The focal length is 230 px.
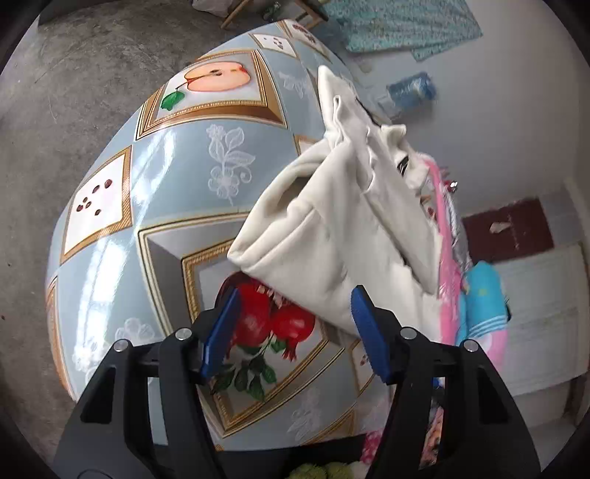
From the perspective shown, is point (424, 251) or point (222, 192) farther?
point (424, 251)

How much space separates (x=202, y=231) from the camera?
0.387 ft

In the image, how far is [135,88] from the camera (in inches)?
18.46

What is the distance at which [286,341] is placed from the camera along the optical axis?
0.143m

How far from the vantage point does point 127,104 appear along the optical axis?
1.492ft

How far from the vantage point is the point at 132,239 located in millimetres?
95

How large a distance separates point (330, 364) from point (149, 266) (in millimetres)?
154

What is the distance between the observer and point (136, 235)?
96 millimetres

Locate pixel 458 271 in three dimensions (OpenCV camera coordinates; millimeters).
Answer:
(941, 212, 1060)

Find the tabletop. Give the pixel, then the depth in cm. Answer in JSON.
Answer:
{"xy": [110, 155], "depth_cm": 11.7}

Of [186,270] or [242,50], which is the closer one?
[186,270]

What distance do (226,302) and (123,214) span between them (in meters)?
0.076

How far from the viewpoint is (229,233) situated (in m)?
0.130

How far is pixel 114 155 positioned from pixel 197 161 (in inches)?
2.78

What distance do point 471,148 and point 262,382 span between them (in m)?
2.682

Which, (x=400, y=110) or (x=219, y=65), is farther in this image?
(x=400, y=110)

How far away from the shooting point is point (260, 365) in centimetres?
12.4

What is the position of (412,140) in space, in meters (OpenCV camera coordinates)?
(1.168, -0.957, 1.935)

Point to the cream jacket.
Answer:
(332,236)
